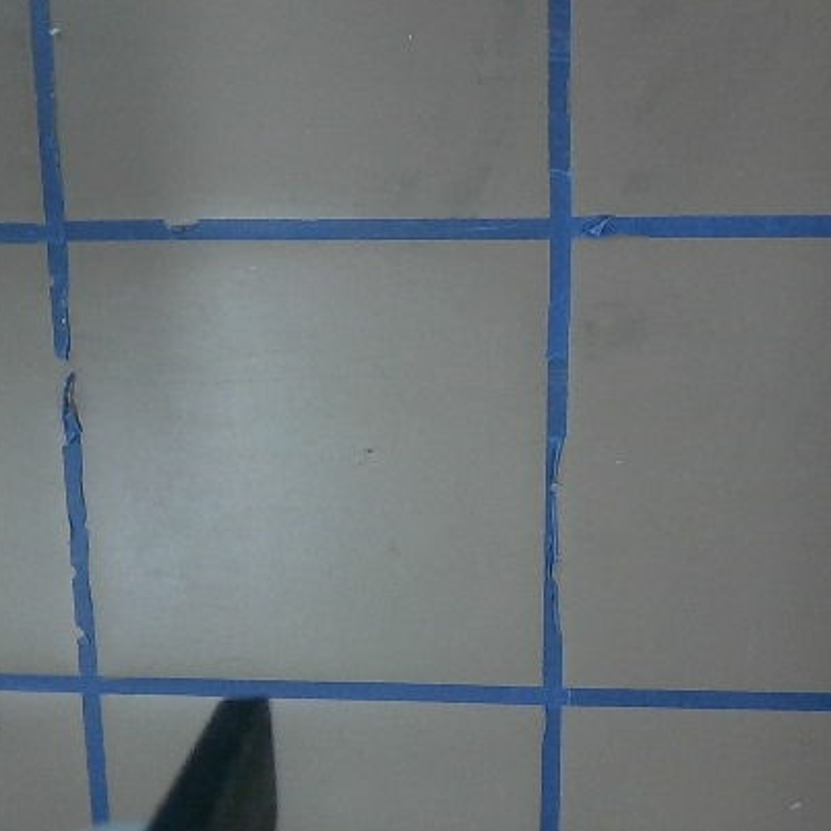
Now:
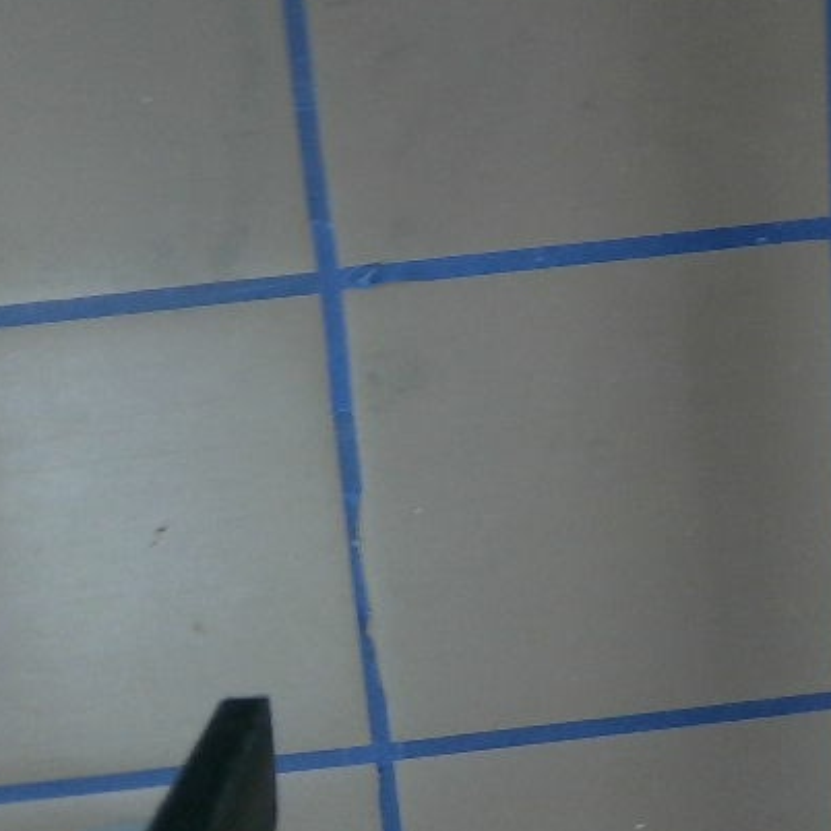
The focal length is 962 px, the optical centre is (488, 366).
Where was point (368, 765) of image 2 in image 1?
[537, 707]
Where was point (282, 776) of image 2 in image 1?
[448, 705]
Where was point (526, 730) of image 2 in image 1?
[692, 694]
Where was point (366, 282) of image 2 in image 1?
[597, 232]
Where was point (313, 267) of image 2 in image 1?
[547, 213]
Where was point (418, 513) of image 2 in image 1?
[616, 464]
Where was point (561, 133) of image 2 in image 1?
[807, 105]
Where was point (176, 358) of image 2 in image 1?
[406, 287]
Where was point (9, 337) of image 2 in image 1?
[253, 251]
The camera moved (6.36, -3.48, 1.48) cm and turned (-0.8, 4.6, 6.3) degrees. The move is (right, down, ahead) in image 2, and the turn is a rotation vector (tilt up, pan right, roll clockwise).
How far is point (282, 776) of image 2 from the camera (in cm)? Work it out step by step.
Match in image 1: (448, 705)
Lens distortion: small
Corrected for the turn = (448, 705) rotated by (0.8, -4.6, -6.3) degrees = (408, 698)
Disparity in x = 408 - 282 = 126 px
Pixels from centre = 408 - 488 = -80 px
Depth = (focal length · move right - pixels from centre · move ahead) / disparity = (962 · 6.36 - (-80) · 1.48) / 126 = (6118.32 - (-118.4)) / 126 = 6236.72 / 126 = 49.5 cm
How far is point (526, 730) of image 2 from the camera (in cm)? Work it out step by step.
Match in image 1: (692, 694)
Lens distortion: small
Corrected for the turn = (692, 694) rotated by (0.8, -4.6, -6.3) degrees = (645, 655)
Disparity in x = 645 - 526 = 119 px
Pixels from centre = 645 - 488 = 157 px
Depth = (focal length · move right - pixels from centre · move ahead) / disparity = (962 · 6.36 - 157 · 1.48) / 119 = (6118.32 - 232.36) / 119 = 5885.96 / 119 = 49.5 cm
